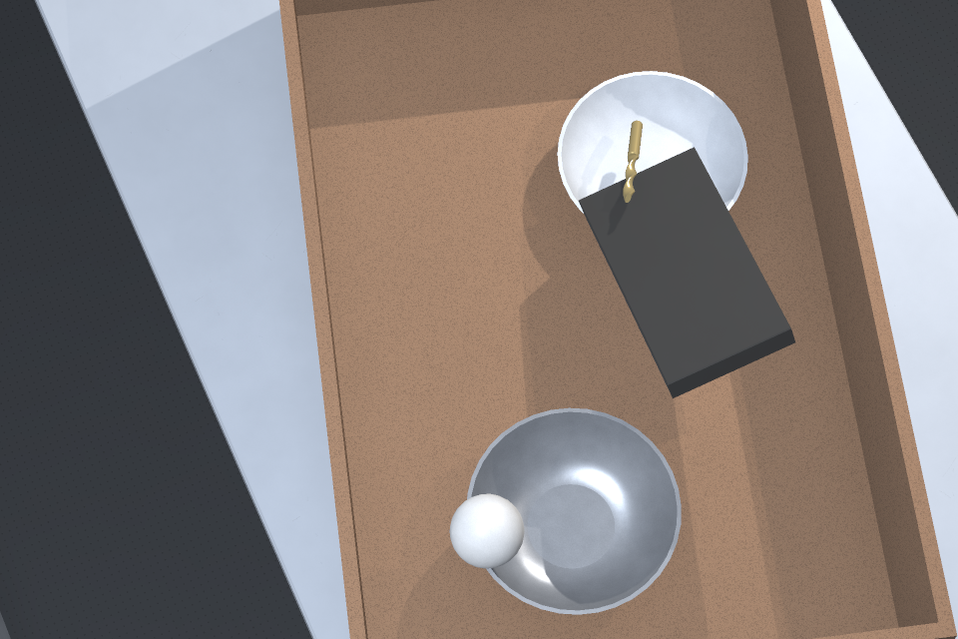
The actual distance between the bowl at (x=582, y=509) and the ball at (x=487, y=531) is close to 0.12 m.
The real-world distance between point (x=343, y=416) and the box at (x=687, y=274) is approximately 0.28 m.
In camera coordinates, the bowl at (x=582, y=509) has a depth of 1.62 m.
